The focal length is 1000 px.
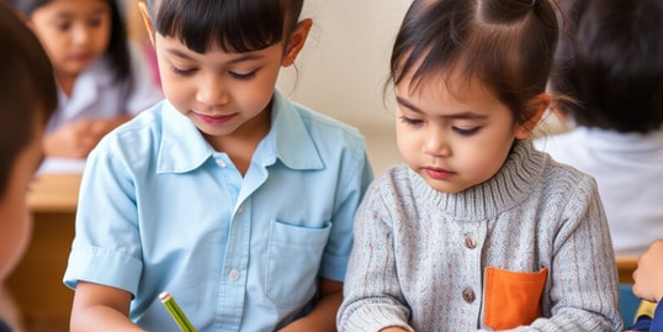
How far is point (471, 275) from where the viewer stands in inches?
50.5

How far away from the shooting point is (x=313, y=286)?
144cm

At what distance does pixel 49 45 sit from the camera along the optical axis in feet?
9.40

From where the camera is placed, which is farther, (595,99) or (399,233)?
(595,99)

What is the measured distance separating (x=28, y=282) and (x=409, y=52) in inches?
76.5

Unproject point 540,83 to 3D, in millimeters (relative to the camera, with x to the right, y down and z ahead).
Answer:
(269, -106, 1275)

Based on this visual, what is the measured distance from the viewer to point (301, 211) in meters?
1.41

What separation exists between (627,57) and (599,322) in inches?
29.7

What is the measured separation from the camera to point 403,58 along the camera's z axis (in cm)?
126

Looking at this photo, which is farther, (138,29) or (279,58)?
(138,29)

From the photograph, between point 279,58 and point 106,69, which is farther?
point 106,69

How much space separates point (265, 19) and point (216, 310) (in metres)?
0.41

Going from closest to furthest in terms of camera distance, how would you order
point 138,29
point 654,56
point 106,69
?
point 654,56
point 106,69
point 138,29

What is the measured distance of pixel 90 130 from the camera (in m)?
2.55

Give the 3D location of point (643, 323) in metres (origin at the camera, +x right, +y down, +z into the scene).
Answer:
(0.41, 0.21, 1.29)

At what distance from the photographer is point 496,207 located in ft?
4.24

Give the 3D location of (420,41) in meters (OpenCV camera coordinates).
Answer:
(0.11, -0.16, 1.24)

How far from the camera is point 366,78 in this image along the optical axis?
179 inches

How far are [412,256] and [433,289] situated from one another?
5 cm

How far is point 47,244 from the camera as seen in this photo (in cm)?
280

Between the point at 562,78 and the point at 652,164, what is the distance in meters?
0.34

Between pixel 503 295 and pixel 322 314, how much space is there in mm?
273

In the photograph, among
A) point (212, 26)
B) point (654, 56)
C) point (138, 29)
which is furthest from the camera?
point (138, 29)
